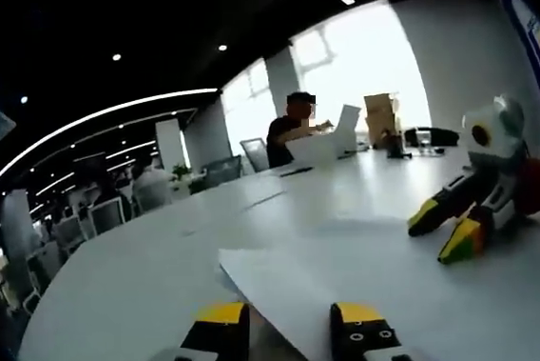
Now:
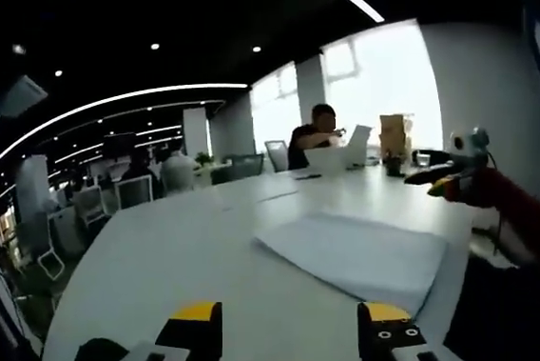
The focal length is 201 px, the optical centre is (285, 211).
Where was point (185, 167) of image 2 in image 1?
[160, 182]
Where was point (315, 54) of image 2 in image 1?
[284, 47]
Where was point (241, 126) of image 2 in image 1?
[215, 132]
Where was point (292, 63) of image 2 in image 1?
[261, 59]
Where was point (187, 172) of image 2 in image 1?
[162, 188]
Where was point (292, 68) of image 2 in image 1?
[261, 64]
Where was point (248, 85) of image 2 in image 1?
[218, 88]
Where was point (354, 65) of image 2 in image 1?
[326, 52]
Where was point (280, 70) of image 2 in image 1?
[250, 69]
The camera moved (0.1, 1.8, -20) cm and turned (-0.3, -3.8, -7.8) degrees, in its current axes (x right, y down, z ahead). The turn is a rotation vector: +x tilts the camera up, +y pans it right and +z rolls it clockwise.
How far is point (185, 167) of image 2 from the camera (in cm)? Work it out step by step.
Same point in image 1: (160, 182)
Lens distortion: too large to triangulate
Estimated depth ≈ 226.2 cm
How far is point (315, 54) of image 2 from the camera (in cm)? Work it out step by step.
Same point in image 1: (284, 47)
Lens distortion: too large to triangulate
Estimated depth ≈ 261.5 cm
